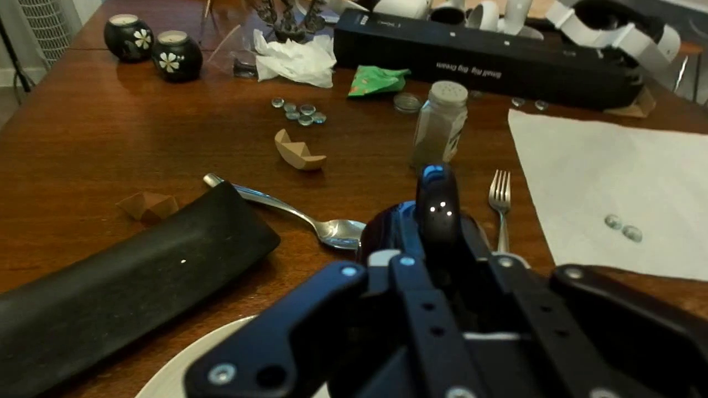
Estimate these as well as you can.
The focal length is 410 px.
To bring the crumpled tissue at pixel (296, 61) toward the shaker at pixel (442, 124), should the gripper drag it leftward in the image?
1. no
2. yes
1
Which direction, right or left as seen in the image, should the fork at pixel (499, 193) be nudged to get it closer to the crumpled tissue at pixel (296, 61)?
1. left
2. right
1
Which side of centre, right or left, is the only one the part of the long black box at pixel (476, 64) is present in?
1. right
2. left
1
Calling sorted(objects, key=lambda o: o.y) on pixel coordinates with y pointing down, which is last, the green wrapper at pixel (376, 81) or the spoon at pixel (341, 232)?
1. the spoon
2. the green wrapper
1
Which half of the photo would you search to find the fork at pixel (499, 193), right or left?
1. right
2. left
1
